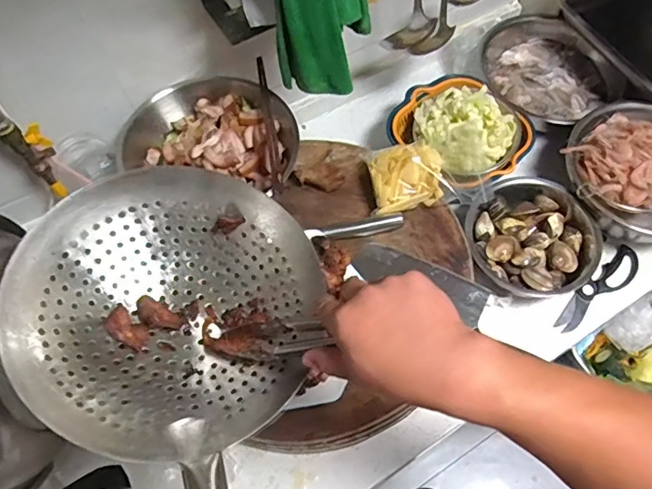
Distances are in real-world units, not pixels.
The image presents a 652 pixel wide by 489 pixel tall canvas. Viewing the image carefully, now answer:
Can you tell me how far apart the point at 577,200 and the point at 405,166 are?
0.272 metres

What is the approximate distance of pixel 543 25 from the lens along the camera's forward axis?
3.163 feet

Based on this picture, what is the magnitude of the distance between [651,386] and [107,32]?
96.9 centimetres

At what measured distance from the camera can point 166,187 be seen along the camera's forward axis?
563mm

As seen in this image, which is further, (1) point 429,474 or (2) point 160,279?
(1) point 429,474

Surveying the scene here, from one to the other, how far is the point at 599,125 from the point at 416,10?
1.123 ft

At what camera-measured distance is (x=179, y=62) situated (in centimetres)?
75.9

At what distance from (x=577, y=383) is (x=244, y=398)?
0.307 metres

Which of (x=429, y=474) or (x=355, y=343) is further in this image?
(x=429, y=474)

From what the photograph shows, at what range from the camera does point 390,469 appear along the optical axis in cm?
68.9

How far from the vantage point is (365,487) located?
0.684 meters

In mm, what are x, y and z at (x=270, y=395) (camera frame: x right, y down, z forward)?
(-52, 146, 505)

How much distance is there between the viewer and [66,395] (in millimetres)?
477

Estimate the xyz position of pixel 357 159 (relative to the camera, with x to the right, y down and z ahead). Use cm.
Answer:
(5.2, -13.4, 81.9)

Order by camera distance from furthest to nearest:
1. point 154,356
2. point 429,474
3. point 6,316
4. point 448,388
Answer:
1. point 429,474
2. point 154,356
3. point 6,316
4. point 448,388

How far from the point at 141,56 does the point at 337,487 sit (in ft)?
2.087

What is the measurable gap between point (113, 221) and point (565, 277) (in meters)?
0.618

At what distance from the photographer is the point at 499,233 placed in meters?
0.786

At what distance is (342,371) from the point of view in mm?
412

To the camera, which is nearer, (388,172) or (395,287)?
(395,287)

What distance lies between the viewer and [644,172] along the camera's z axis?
69.1 cm

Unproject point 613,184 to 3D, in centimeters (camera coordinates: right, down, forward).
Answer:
(41.6, -8.7, 71.0)

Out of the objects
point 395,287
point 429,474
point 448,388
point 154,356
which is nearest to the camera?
point 448,388
